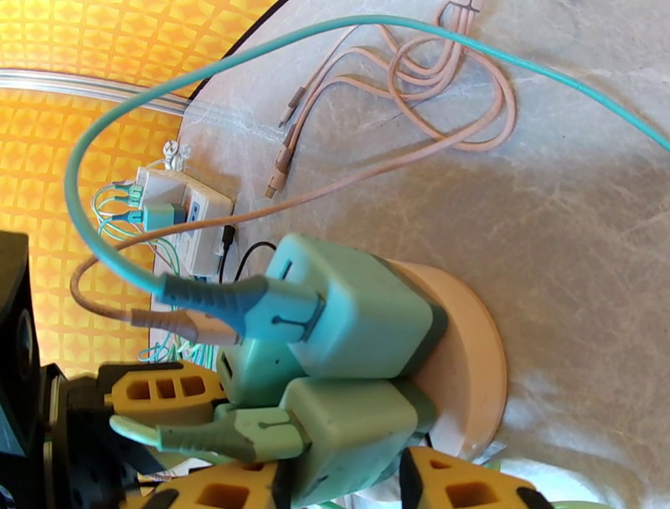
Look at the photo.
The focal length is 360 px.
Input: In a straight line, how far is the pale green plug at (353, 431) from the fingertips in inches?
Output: 0.6 inches
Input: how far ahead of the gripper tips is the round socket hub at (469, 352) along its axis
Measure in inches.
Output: 0.9 inches
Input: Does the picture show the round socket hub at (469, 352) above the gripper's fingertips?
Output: Yes
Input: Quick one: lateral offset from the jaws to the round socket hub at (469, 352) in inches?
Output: Right 1.4 inches
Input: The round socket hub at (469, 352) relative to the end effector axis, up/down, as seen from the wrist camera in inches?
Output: Up 0.6 inches
